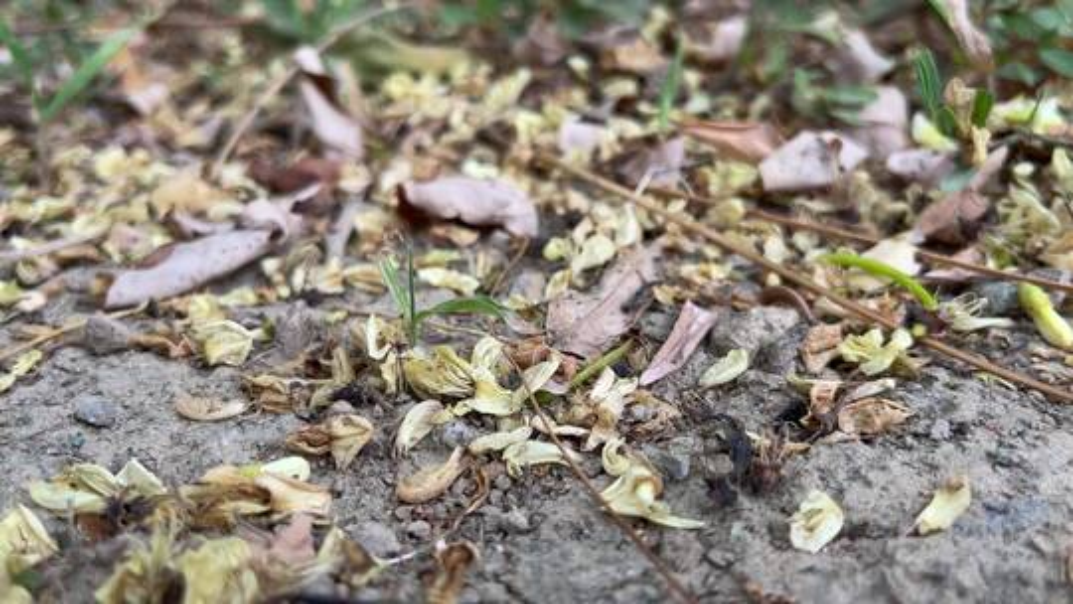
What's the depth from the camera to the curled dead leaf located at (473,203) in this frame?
It's 45.0 cm away.
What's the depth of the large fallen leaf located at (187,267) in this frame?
It's 43.1 cm away.
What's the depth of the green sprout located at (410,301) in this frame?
It's 38.8 cm away.
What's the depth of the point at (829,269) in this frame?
It's 42.1 cm away.
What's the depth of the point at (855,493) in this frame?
It's 35.2 cm away.
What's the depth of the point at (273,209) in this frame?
It's 45.5 cm away.
